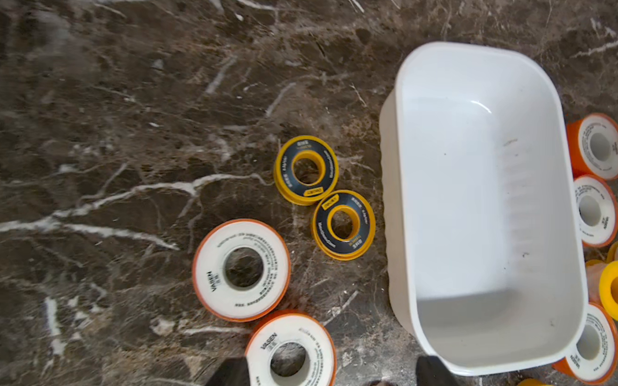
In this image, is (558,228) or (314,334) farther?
(558,228)

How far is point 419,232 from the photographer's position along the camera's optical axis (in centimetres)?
29.1

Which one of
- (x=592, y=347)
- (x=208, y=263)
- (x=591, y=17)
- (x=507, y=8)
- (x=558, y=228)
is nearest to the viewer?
(x=208, y=263)

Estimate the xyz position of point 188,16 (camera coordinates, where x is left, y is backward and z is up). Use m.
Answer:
(0.106, -0.286, 0.147)

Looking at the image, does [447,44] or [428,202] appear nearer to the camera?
[447,44]

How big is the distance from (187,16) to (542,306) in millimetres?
406

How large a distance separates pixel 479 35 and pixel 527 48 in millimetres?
67

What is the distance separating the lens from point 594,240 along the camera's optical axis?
30.3 cm

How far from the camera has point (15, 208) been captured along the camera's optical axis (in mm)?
242

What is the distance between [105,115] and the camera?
26.2 cm

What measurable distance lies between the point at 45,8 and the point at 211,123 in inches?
6.01

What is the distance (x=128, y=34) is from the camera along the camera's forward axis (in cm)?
27.5

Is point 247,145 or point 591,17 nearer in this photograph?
point 247,145

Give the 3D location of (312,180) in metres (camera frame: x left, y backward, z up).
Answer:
(-0.004, -0.284, 0.011)

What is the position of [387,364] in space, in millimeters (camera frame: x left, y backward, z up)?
(-71, -271, -143)

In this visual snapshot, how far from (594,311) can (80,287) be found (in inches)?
18.10

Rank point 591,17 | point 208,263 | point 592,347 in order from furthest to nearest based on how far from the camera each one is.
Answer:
point 591,17 > point 592,347 > point 208,263

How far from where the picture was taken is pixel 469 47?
255 mm

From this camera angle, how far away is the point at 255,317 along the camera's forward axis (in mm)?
235

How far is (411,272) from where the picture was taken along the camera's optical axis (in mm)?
215

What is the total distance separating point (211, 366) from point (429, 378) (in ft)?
0.70

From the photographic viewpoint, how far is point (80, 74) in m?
0.26

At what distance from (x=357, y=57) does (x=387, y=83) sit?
0.124 feet
